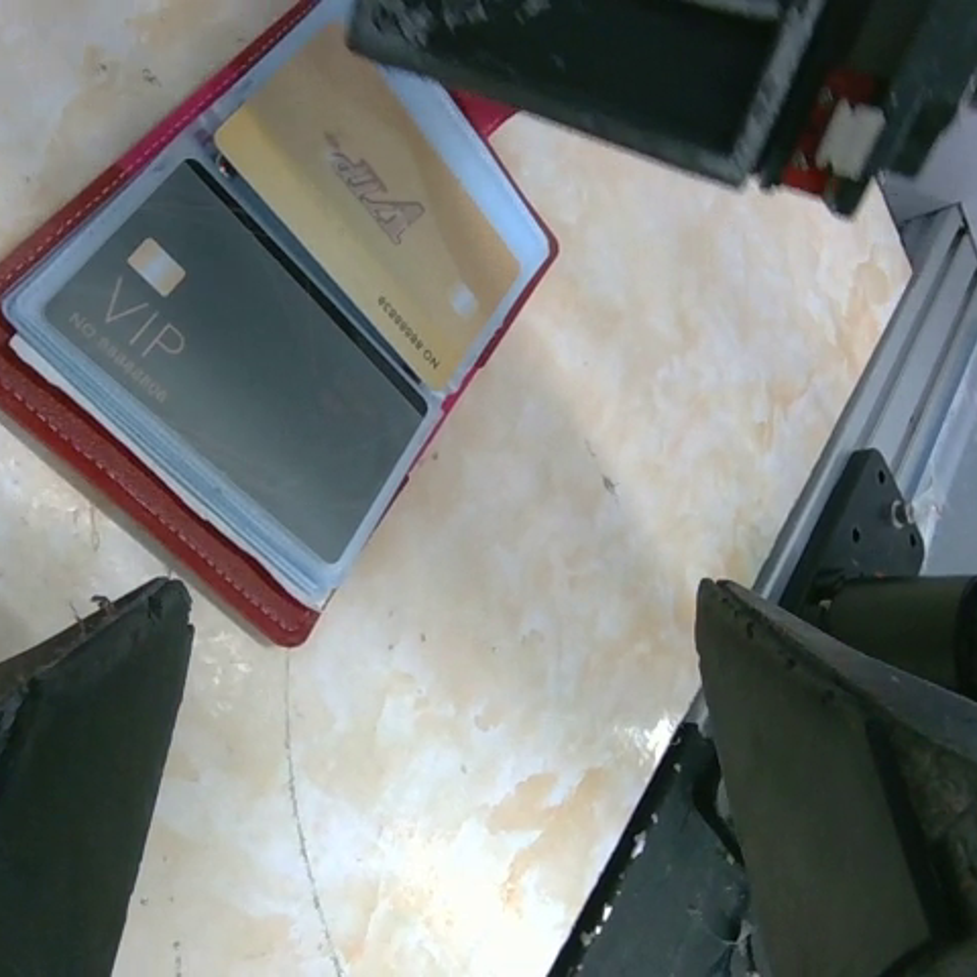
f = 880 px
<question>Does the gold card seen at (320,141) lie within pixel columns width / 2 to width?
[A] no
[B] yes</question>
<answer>A</answer>
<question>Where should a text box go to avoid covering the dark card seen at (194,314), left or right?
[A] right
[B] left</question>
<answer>A</answer>
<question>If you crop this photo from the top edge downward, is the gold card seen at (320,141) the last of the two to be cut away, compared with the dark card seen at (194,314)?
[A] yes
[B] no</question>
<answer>B</answer>
